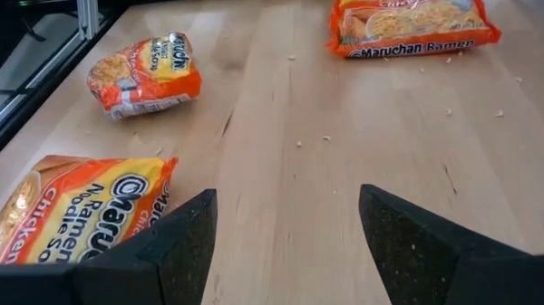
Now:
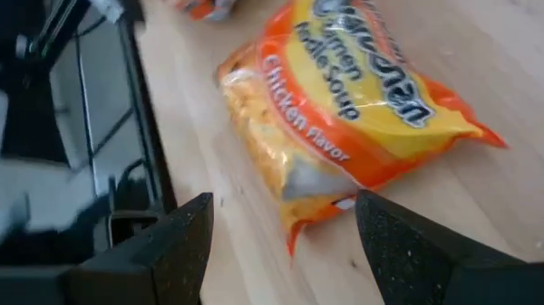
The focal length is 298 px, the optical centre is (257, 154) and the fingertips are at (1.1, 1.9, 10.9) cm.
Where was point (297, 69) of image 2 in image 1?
[48, 218]
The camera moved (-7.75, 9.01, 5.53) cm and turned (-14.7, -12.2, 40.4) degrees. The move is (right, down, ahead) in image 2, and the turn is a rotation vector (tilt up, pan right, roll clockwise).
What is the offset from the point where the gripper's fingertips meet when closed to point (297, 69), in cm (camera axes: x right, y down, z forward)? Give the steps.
Match in image 1: (48, 218)
Lens distortion: small
Without the rotation = (48, 218) rotated by (14.7, 12.2, -40.4) degrees = (188, 226)
Shift in y = 226 - 69 = 157 px
Pixels from centre = 226 - 154 = 72 px
Depth = (focal length · move down - pixels from centre · move ahead) / shift = (298 · 9.01 - 72 · 5.53) / 157 = (2684.98 - 398.16) / 157 = 2286.82 / 157 = 14.6 cm
Right of the camera = (x - centre x) · depth / focal length = (297 - 257) · 14.6 / 298 = 2.0 cm
Down from the camera = (y - centre y) · depth / focal length = (69 - 154) · 14.6 / 298 = -4.2 cm
From the fingertips = (right, down, depth) - fingertips = (2.0, -4.2, 14.6) - (1.1, 1.9, 10.9) = (0.9, -6.1, 3.7) cm
Between the fingers? no
